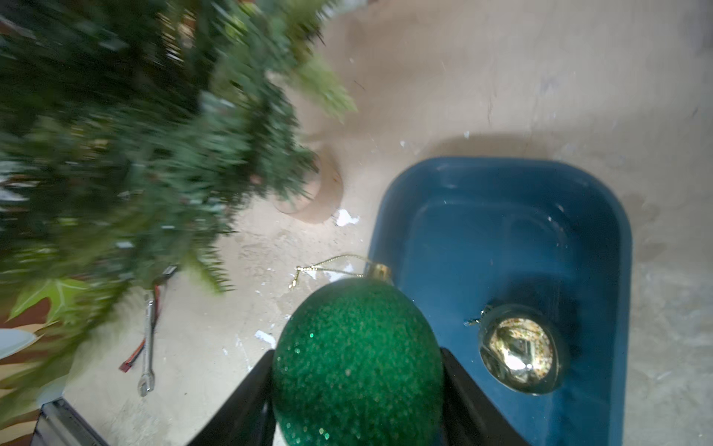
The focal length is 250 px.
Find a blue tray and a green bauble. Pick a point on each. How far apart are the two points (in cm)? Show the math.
Blue tray: at (491, 229), depth: about 23.9 cm
Green bauble: at (357, 367), depth: about 6.6 cm
Gap across the image: about 13.3 cm
Depth gap = 23.9 - 6.6 = 17.3 cm
Straight-line distance = sqrt(gap across the image^2 + depth gap^2) = sqrt(13.3^2 + 17.3^2) = 21.8 cm
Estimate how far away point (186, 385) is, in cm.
36.1
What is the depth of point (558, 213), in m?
0.210
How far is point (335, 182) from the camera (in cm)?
30.9
